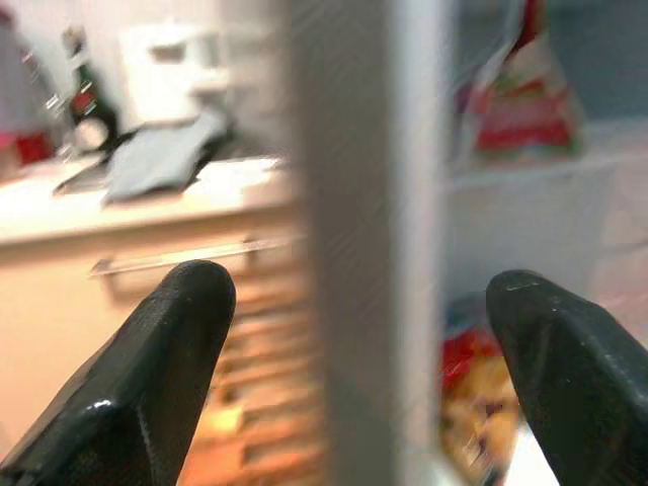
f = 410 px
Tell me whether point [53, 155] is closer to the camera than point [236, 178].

No.

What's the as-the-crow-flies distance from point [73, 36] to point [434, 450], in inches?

39.8 inches.

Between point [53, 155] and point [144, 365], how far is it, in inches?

38.1 inches.

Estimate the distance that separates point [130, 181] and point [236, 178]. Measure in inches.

4.9 inches.

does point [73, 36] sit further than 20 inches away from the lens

Yes.

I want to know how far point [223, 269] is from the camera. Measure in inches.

3.9 inches.

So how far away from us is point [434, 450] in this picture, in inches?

10.6 inches.

